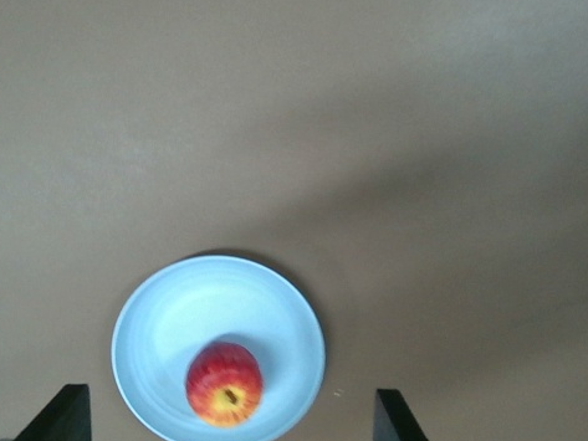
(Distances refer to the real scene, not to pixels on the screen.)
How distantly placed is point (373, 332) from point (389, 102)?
221 millimetres

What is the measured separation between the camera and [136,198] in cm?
44.2

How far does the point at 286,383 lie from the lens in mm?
471

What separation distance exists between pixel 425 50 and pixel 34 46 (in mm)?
348

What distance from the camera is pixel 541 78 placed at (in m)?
0.453

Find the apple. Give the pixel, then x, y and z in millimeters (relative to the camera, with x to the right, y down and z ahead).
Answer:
(224, 385), at (-60, 143, 410)

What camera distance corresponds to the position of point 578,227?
47.8 centimetres

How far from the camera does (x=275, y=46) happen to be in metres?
0.431

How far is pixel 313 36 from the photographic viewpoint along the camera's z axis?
432 mm

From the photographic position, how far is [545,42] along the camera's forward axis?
0.448 metres

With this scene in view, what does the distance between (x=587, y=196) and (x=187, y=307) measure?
0.396 m

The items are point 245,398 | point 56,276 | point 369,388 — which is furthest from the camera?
point 369,388

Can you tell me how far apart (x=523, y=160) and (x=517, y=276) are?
0.368 feet

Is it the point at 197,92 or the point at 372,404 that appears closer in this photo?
the point at 197,92

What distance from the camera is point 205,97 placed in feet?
1.419

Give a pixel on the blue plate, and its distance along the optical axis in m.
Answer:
(174,329), 0.459 m

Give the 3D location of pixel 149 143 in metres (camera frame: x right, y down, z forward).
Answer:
(-0.132, -0.070, 0.435)

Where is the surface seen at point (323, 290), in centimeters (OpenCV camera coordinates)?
(2.8, 6.8, 47.0)

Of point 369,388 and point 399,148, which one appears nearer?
point 399,148
